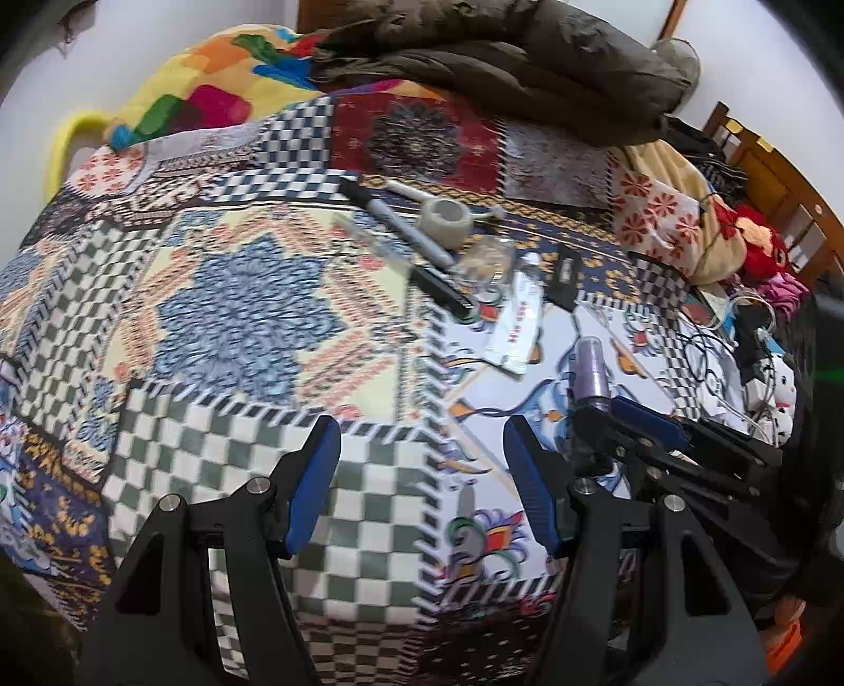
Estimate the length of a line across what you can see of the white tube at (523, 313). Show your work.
Actual span ≈ 2.9 cm
Edges: (503, 305), (541, 320)
Span in pixels = √((541 − 503)² + (320 − 305)²) = 41 px
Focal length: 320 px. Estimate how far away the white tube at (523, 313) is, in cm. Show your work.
Depth = focal length × actual span / span in pixels = 320 × 2.9 / 41 = 22.6 cm
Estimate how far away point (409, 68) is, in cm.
29.3
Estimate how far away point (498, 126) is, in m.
0.319
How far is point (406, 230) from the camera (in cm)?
22.6
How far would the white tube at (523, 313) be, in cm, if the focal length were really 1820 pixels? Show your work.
Depth = focal length × actual span / span in pixels = 1820 × 2.9 / 41 = 128.7 cm
